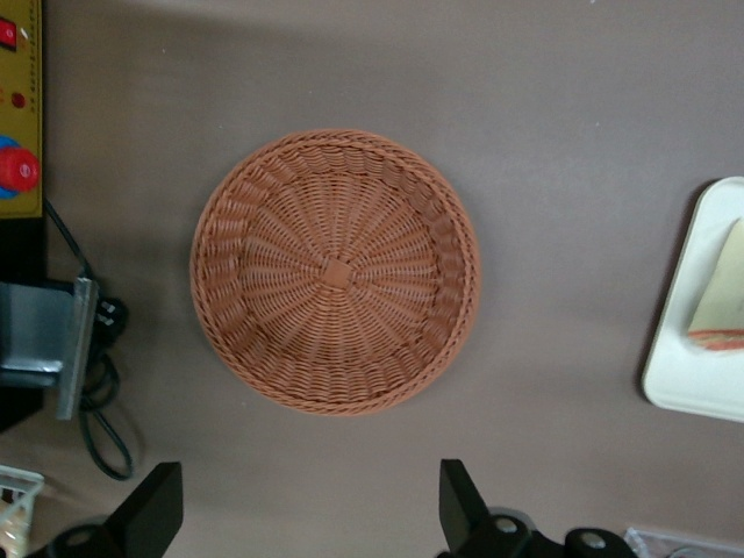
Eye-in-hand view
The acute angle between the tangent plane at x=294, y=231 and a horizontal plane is 2°.
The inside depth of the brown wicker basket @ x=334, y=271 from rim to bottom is 4.8 cm.
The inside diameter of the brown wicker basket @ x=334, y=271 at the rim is 27.3 cm.
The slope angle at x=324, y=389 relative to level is 56°.
